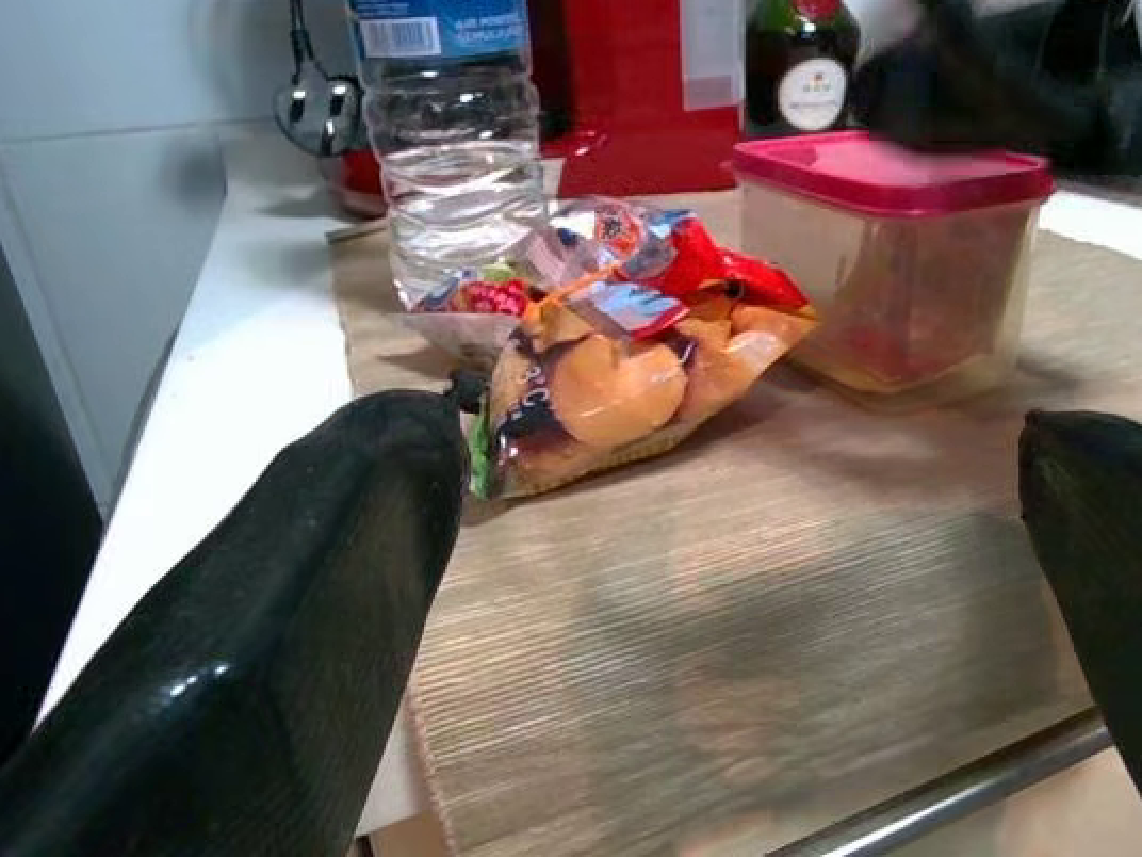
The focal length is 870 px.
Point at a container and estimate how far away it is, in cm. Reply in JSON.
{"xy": [889, 250], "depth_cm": 24.1}
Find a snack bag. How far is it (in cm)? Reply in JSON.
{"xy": [612, 359], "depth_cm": 21.1}
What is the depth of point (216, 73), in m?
0.600
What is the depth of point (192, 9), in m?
0.581
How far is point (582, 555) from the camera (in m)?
0.195
